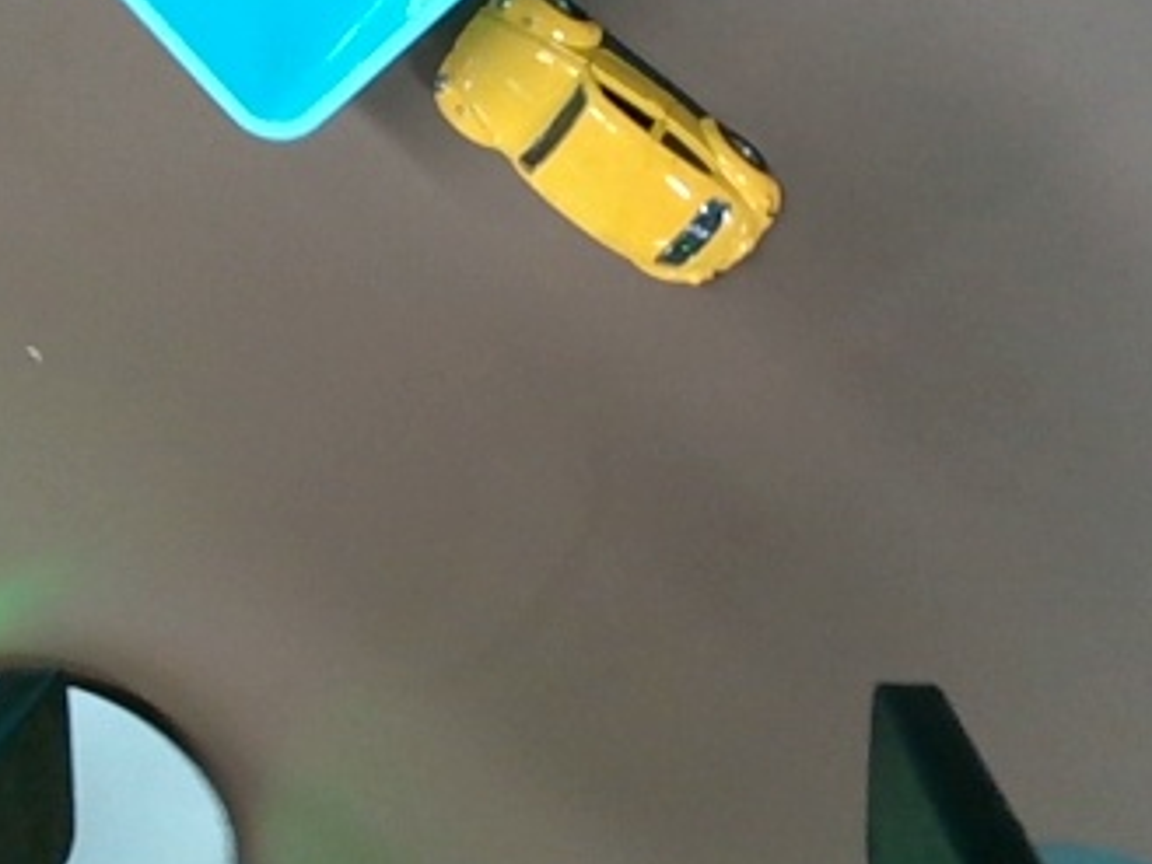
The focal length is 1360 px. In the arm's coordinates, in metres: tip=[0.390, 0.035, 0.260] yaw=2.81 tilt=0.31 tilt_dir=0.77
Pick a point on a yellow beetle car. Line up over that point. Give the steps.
Yellow beetle car: at (667, 187)
Where the gripper would land: (638, 170)
Error right in the picture: about 0.008 m
Error up in the picture: about -0.005 m
Picture right, in the arm's axes = (cos(yaw), sin(yaw)) = (cos(2.81), sin(2.81)) = (-0.946, 0.326)
Picture up, in the arm's axes = (-sin(yaw), cos(yaw)) = (-0.326, -0.946)
Move = error right * picture right + error up * picture up = 0.008 * (-0.946, 0.326) + (-0.005) * (-0.326, -0.946) = (-0.006, 0.007) m
Target = tip + move = (0.390, 0.035) + (-0.006, 0.007) = (0.384, 0.042) m
Distance to move = sqrt((-0.006)^2 + 0.007^2) = 0.009 m
Lined up before the move (within 0.02 m)? 0.009 < 0.02, so yes
